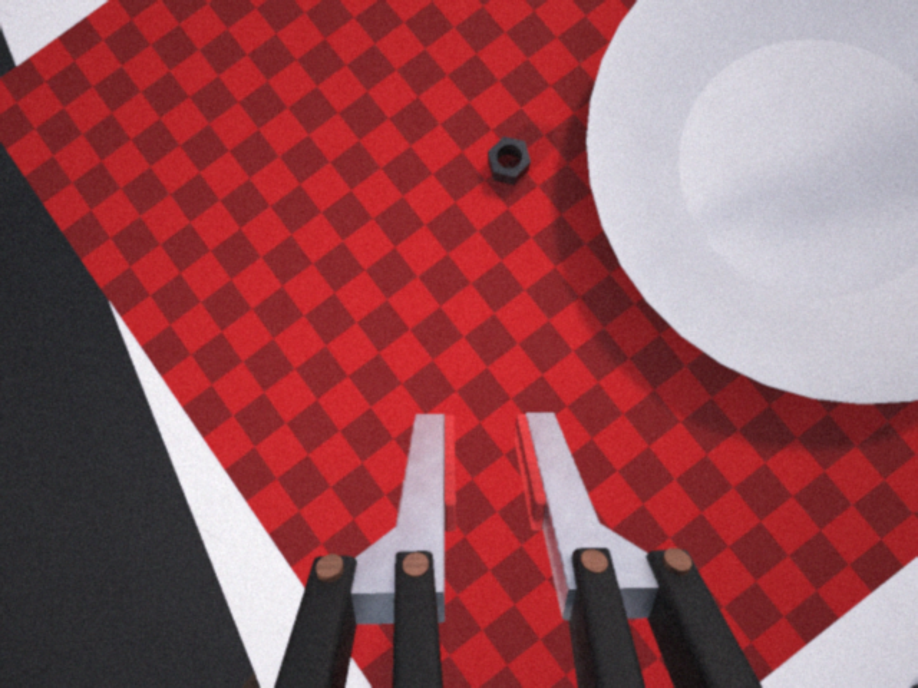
hand lateral shift for the nut: Right 0.017m.
hand lateral shift for the plate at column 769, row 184: Right 0.125m.
hand lateral shift for the point at column 667, row 95: Right 0.083m.
hand lateral shift for the point at column 256, row 275: Left 0.093m.
hand lateral shift for the point at column 514, row 231: Right 0.019m.
